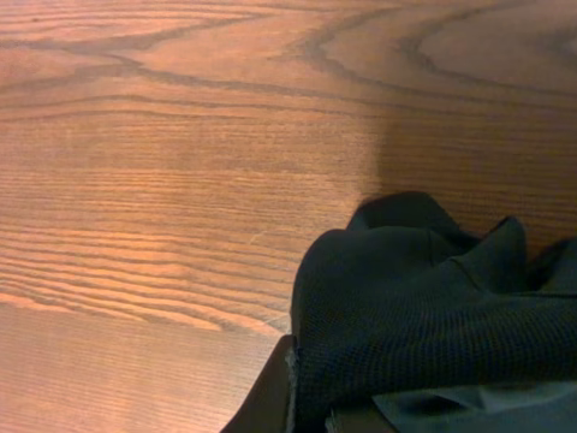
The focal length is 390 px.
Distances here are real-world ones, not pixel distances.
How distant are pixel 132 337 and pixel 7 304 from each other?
0.148 metres

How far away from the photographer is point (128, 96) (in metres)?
0.392

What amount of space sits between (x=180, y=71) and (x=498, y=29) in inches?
11.13

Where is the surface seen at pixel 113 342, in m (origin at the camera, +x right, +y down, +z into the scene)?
(-0.165, 0.119, 0.376)

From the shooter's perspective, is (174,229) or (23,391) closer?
(174,229)

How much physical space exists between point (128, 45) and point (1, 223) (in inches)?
8.95

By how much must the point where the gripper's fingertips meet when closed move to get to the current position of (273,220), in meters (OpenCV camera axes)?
(-0.017, -0.030, 0.250)

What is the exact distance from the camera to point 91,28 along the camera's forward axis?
40.8 cm

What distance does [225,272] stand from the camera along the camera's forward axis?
0.353 metres

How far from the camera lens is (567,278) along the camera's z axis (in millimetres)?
259

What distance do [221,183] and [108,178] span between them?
11.9 cm

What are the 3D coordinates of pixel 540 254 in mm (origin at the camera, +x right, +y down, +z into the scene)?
(193, 29, 288)

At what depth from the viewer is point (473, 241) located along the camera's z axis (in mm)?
295

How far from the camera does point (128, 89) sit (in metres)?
0.392

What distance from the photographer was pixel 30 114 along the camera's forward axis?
420 millimetres

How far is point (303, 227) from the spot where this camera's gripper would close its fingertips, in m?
0.244

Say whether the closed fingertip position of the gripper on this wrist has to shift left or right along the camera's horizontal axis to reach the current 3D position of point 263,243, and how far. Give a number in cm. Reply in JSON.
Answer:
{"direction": "left", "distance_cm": 2.5}

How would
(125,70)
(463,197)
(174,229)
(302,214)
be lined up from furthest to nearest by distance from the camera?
(125,70) → (174,229) → (302,214) → (463,197)

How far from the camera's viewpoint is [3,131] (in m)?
0.428

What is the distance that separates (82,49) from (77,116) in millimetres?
69

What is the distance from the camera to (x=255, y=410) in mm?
60

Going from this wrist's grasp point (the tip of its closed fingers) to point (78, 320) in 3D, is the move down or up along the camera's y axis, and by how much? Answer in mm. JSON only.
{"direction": "down", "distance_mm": 67}

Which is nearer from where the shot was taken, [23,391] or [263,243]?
[263,243]

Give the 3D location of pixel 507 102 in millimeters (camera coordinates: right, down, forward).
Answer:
(176, -91, 302)

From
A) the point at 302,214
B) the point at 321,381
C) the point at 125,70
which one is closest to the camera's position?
the point at 321,381

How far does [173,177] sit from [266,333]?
16.7cm
